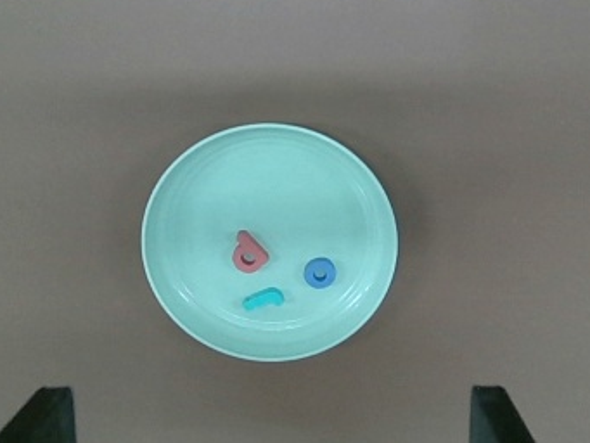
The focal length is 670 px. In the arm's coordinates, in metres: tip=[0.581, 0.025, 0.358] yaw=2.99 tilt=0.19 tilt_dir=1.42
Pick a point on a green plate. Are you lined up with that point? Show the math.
Green plate: pixel (201, 217)
Going straight down, the gripper lands at: (302, 96)
Gap right in the picture ≈ -0.083 m
Gap up in the picture ≈ -0.095 m
Picture right, in the arm's axes = (cos(yaw), sin(yaw)) = (cos(2.99), sin(2.99)) = (-0.989, 0.151)
Picture up, in the arm's axes = (-sin(yaw), cos(yaw)) = (-0.151, -0.989)
Move = gap right × picture right + gap up × picture up = -0.083 × (-0.989, 0.151) + (-0.095) × (-0.151, -0.989) = (0.096, 0.081) m
Goal = tip + move = (0.581, 0.025) + (0.096, 0.081) = (0.677, 0.106) m
Length of the move = √(0.096² + 0.081²) = 0.126 m
Lined up (within 0.02 m)? 0.126 ≥ 0.02, so no
